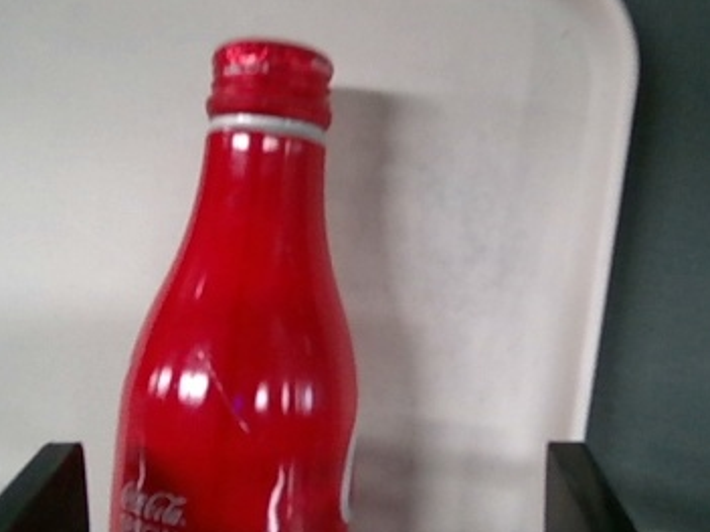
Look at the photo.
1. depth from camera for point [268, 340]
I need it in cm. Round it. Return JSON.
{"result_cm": 15}
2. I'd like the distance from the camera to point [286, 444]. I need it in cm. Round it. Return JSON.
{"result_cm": 15}
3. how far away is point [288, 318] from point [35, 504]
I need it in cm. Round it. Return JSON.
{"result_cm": 5}
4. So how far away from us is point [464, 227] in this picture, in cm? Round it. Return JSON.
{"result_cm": 20}
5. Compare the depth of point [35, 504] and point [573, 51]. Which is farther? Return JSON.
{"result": "point [573, 51]"}
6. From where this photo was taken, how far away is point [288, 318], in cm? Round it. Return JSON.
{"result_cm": 15}
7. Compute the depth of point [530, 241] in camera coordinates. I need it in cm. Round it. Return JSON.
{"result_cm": 20}
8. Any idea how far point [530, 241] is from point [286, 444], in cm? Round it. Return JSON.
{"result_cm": 8}
